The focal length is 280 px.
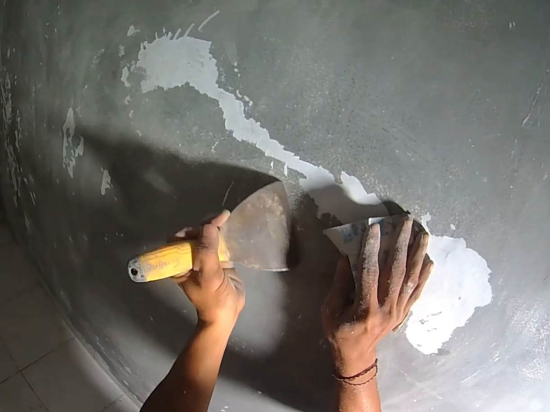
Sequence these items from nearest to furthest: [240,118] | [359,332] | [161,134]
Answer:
[359,332], [240,118], [161,134]

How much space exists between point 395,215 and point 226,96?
214 millimetres

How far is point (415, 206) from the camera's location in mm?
238

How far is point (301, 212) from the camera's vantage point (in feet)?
0.953

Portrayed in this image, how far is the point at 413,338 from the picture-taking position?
272 millimetres

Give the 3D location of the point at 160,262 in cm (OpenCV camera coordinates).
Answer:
(-11.0, 5.4, 24.9)

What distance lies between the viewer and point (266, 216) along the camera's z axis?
289mm

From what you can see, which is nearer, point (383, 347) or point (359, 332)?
point (359, 332)

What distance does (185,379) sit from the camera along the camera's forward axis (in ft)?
0.843

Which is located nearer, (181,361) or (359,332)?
(359,332)

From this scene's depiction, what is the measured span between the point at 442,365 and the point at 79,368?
140.5 cm

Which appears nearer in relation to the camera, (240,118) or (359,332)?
(359,332)

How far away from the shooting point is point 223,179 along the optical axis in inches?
12.72

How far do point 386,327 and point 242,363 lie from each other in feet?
0.990

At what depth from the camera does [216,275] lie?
26.0 cm

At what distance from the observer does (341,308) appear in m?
0.249

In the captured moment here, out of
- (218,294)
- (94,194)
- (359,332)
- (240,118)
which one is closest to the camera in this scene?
(359,332)

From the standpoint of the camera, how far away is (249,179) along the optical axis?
309mm

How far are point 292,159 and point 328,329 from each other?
0.177 meters

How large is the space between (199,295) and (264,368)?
0.773 feet

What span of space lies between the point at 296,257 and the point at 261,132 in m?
0.140

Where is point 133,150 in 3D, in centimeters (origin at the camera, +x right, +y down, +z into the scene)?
(-21.2, -8.9, 38.0)

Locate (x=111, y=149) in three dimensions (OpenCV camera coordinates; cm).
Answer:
(-27.5, -10.1, 40.9)
